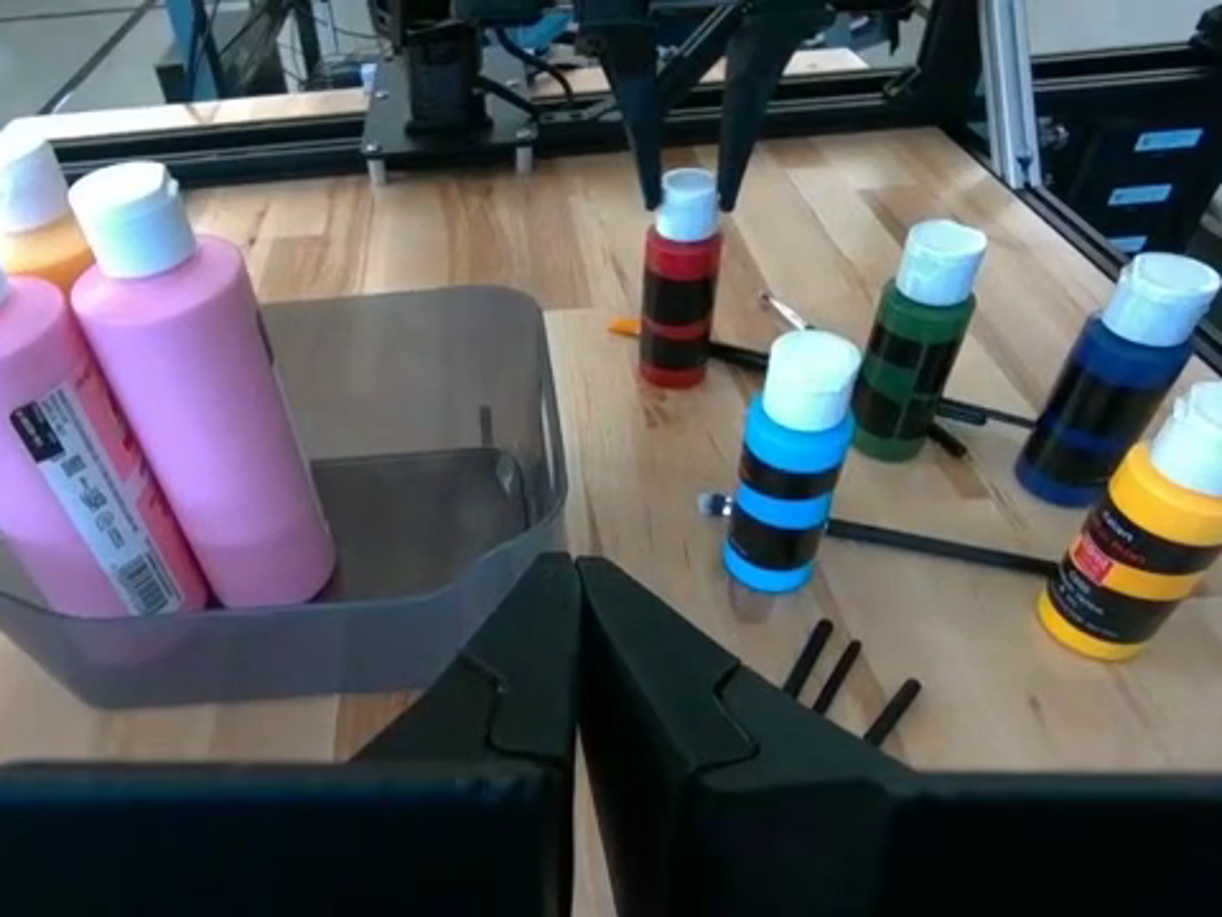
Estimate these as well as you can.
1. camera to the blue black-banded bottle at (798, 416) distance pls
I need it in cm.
It's about 25.6 cm away.
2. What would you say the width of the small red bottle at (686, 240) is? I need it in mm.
Around 31 mm, I'd say.
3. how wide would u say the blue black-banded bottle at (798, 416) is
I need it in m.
About 0.031 m across.
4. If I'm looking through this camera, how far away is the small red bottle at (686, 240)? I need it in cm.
Depth: 35.2 cm.
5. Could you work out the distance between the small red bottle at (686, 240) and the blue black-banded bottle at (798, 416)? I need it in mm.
Looks like 126 mm.
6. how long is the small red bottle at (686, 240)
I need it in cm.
close to 9.9 cm
